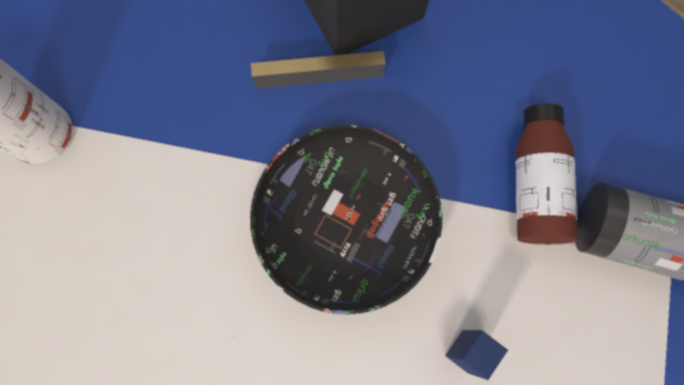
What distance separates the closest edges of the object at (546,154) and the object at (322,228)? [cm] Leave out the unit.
6.1
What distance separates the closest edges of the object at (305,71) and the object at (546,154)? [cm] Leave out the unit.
11.6
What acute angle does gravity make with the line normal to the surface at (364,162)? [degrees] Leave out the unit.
33
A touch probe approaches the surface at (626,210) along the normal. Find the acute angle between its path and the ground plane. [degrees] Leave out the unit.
81
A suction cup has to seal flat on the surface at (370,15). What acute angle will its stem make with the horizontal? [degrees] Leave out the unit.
0
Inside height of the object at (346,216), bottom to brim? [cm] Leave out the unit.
3.1
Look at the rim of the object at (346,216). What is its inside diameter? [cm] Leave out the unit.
13.6
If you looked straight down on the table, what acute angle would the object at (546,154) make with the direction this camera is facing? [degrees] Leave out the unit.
1
